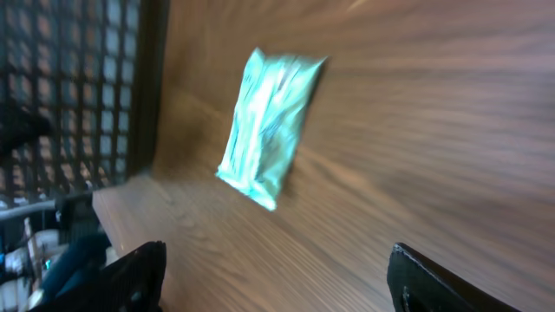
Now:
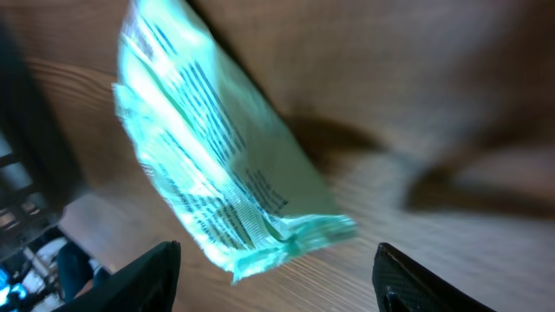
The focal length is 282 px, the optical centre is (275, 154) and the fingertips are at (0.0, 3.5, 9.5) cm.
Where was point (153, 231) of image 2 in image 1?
[183, 210]
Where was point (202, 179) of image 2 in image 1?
[243, 151]
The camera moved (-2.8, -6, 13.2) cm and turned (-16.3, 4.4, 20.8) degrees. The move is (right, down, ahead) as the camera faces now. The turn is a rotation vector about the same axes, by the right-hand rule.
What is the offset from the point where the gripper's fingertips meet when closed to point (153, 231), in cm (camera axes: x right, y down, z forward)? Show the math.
Match in image 1: (183, 210)
Lens distortion: small
With the camera's turn undone = (183, 210) rotated by (16.3, -4.4, -20.8) degrees = (174, 164)
Parallax in y = 164 − 231 = -67 px
Pixels from centre = 164 − 154 = 10 px
Depth = (focal length × move down − pixels from centre × move ahead) / parallax = (282 × (-6) − 10 × 13.2) / (-67) = (-1692 − 132) / (-67) = -1824 / (-67) = 27.2 cm
Right of the camera = (x − centre x) × depth / focal length = (153 − 275) × 27.2 / 282 = -11.8 cm
Down from the camera = (y − centre y) × depth / focal length = (231 − 154) × 27.2 / 282 = 7.4 cm
From the fingertips = (right, down, depth) − fingertips = (-11.8, 7.4, 27.2) − (0.0, 3.5, 9.5) = (-11.8, 3.9, 17.7) cm
Would the fingertips close on that exact spot? no
